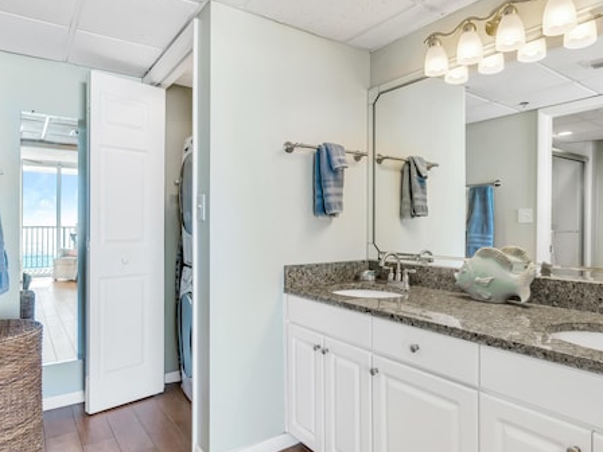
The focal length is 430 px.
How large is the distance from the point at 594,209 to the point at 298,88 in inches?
59.0

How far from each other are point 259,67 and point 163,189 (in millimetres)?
1263

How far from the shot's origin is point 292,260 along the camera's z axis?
88.4 inches

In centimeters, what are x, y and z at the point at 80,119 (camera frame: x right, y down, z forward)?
(-143, -69, 286)

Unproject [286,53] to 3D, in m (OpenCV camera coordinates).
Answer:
(-0.08, -0.90, 2.24)

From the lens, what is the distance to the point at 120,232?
2819 mm

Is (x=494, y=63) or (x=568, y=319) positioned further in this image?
(x=494, y=63)

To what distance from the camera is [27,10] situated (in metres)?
2.13

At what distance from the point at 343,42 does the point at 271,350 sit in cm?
175

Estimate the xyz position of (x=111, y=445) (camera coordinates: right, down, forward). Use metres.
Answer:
(-1.00, 1.17, 2.29)

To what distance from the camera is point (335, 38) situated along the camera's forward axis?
2384 mm

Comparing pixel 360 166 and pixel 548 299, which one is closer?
pixel 548 299

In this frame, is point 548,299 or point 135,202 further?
point 135,202

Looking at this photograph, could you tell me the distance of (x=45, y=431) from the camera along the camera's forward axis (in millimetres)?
2483

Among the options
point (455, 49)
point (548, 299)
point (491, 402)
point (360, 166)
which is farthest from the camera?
point (360, 166)

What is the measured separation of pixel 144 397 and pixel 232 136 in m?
1.93

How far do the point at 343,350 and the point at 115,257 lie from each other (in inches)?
67.8

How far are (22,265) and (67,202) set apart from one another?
46cm

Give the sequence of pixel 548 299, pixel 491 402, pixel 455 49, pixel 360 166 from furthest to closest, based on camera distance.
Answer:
1. pixel 360 166
2. pixel 455 49
3. pixel 548 299
4. pixel 491 402

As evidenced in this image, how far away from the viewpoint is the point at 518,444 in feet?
3.77

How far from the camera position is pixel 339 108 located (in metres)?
2.45

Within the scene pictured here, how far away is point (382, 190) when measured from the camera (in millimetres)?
2487

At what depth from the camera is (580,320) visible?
1.39 metres
